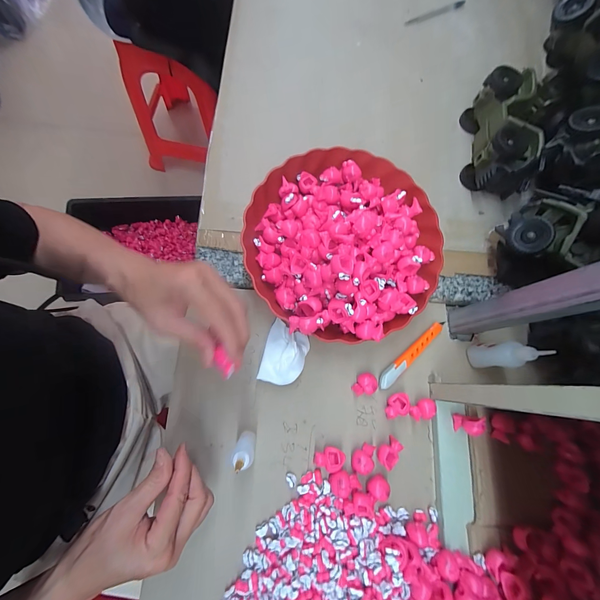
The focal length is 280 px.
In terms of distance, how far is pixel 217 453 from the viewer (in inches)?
12.74

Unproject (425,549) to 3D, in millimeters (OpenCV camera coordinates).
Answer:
(141, 281, 318)

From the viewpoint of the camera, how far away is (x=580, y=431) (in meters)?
0.340

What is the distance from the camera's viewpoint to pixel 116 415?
438 millimetres

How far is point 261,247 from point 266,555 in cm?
33.8

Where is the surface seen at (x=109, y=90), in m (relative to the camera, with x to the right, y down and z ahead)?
(-0.877, -0.967, 1.307)

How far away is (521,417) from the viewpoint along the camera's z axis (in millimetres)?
337

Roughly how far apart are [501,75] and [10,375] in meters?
0.813

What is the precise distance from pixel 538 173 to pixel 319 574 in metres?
0.557

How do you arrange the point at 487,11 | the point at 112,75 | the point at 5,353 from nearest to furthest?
the point at 5,353, the point at 487,11, the point at 112,75

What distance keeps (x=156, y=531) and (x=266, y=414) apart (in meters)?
0.146

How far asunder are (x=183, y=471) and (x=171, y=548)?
53mm

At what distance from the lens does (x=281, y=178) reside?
1.201ft

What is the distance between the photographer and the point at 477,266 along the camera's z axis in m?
0.414

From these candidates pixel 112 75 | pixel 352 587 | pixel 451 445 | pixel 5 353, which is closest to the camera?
pixel 352 587

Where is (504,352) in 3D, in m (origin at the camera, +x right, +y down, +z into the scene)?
(0.244, 0.062, 0.339)

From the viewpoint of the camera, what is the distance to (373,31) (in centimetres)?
51.5

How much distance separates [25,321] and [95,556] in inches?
13.62

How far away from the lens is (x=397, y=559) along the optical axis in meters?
0.283

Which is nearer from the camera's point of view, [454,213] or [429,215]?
[429,215]

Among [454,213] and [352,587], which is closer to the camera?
[352,587]

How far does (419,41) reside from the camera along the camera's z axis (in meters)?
0.532
